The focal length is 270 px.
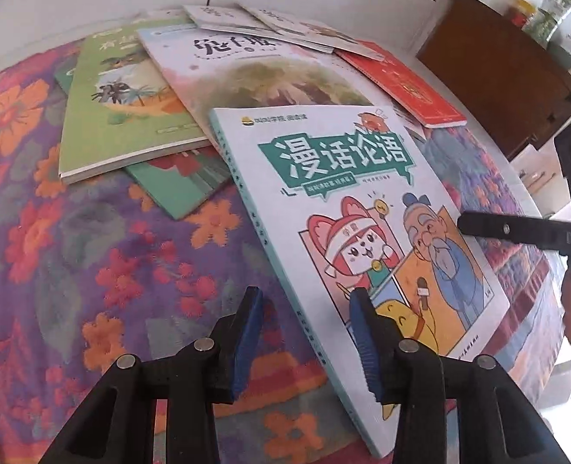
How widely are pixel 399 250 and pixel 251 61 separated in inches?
7.61

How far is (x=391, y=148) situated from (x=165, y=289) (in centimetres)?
18.4

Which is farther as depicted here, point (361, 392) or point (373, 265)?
point (373, 265)

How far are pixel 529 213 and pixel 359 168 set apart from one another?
0.36 meters

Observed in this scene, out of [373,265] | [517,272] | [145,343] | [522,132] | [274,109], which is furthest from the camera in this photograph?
[522,132]

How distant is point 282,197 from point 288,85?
11.4cm

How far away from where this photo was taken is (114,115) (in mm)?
138

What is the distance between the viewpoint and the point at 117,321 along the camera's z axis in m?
0.10

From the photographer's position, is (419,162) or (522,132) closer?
(419,162)

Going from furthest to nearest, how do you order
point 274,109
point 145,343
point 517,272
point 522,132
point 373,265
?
1. point 522,132
2. point 517,272
3. point 274,109
4. point 373,265
5. point 145,343

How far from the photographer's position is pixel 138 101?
0.15 m

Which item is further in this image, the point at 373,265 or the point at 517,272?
the point at 517,272

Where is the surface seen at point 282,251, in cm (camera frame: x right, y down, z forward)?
(-0.1, 0.9, 12.6)

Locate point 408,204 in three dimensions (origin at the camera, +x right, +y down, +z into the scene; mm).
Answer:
(85, -19, 171)

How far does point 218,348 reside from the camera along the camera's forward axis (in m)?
0.08

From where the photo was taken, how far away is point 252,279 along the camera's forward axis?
0.416 feet

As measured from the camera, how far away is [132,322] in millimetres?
100

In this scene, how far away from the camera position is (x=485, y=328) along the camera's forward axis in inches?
5.79

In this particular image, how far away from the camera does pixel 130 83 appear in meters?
0.15

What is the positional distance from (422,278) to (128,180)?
0.18 meters

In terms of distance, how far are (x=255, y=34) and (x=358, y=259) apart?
0.24 meters

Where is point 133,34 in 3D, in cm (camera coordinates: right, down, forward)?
(-16.4, -20.3, 18.6)

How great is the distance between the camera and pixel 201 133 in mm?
150
